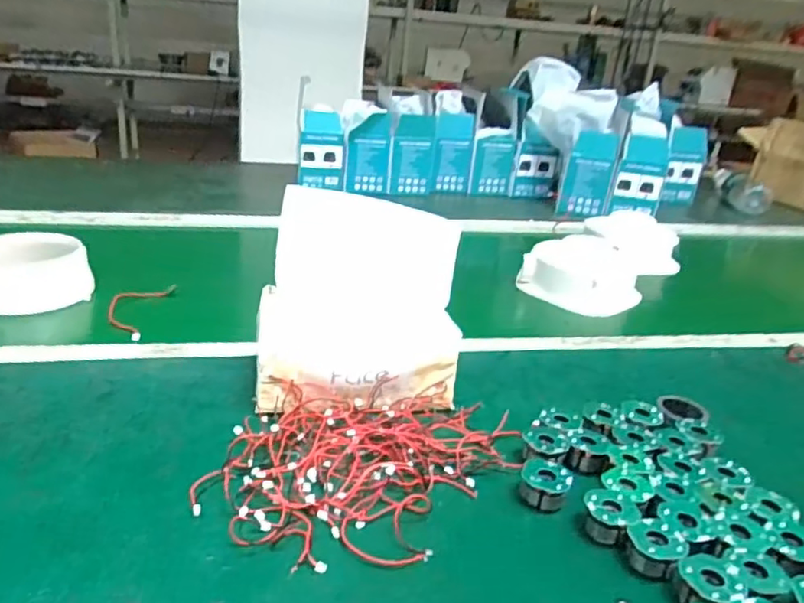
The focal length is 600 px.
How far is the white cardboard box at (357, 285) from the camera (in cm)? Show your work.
Endpoints: (360, 194), (360, 402)
Actual size ≈ 16.7 cm
Size in pixels = 402 − 194 = 208 px
Distance = focal length × actual size / size in pixels = 600 × 16.7 / 208 = 48.2 cm
